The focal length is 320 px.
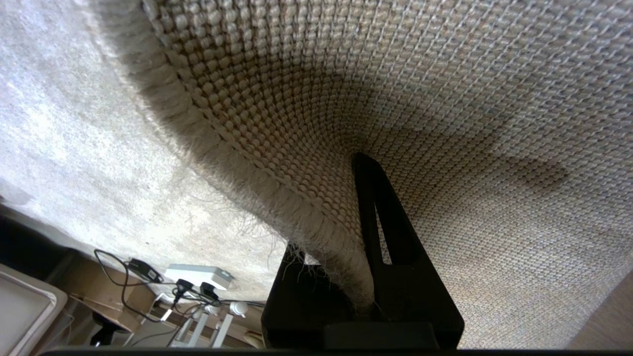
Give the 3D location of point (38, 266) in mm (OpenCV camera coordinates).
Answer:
(-788, 235, 916)

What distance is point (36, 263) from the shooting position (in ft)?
3.010

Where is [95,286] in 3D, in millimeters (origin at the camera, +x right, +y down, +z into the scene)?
(-653, 305, 957)

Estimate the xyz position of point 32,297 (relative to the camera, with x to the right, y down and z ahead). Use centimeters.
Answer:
(-72.8, 29.4, 83.0)

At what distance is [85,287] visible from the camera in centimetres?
94.8

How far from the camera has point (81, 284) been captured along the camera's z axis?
3.107 ft

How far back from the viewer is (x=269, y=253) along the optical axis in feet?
1.705

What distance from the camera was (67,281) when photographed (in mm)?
939

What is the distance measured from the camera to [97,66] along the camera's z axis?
274 mm

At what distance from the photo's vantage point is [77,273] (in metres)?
0.950

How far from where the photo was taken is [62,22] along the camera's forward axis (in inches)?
9.55

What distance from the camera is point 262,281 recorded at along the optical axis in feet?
2.114
